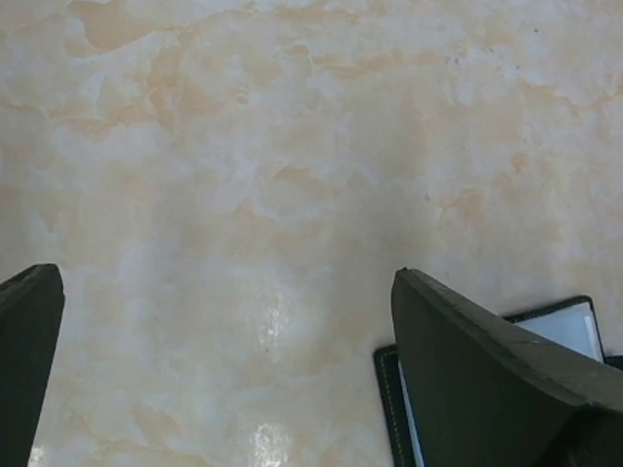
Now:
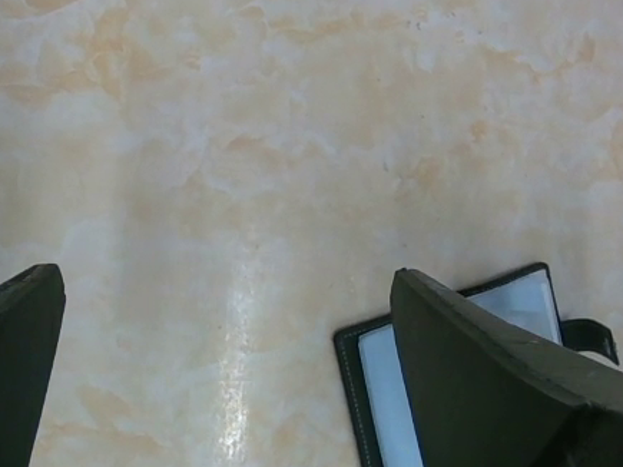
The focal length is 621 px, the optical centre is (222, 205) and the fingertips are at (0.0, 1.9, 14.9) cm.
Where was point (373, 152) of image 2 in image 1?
[415, 182]
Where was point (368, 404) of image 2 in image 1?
[407, 429]
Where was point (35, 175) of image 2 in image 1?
[94, 202]
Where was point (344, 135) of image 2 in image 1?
[387, 166]
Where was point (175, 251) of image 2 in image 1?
[225, 275]
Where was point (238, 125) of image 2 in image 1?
[285, 156]
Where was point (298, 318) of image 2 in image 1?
[344, 343]
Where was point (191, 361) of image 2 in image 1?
[240, 383]
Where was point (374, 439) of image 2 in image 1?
[413, 464]
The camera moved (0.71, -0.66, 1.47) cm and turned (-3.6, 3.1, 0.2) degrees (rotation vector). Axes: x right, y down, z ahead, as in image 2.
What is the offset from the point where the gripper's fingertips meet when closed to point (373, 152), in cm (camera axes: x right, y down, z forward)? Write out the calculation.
Same point in image 1: (415, 182)
Lens distortion: small
Corrected for the turn = (415, 182) rotated by (3.6, -3.1, -0.2) degrees = (379, 143)
Parallax in y = 143 − 152 = -9 px, too small to triangulate
Depth by eye ≈ 34.9 cm
Right of the camera = (x − centre x) × depth ÷ focal length = (373 − 222) × 34.9 ÷ 621 = 8.5 cm
Down from the camera = (y − centre y) × depth ÷ focal length = (152 − 205) × 34.9 ÷ 621 = -3.0 cm
Offset = (right, down, depth) − fingertips = (8.5, -3.0, 34.9) − (0.0, 1.9, 14.9) = (8.5, -4.9, 20.0) cm
Between the fingers? no
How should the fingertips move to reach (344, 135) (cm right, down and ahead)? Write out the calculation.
Same point in image 1: (387, 166)
Lens distortion: small
Corrected for the turn = (387, 166) rotated by (3.6, -3.1, -0.2) degrees = (352, 127)
Parallax in x = 352 − 344 = 8 px, too small to triangulate
Depth by eye ≈ 34.3 cm
Right of the camera = (x − centre x) × depth ÷ focal length = (344 − 222) × 34.3 ÷ 621 = 6.7 cm
Down from the camera = (y − centre y) × depth ÷ focal length = (135 − 205) × 34.3 ÷ 621 = -3.9 cm
Offset = (right, down, depth) − fingertips = (6.7, -3.9, 34.3) − (0.0, 1.9, 14.9) = (6.7, -5.8, 19.4) cm
Between the fingers? no
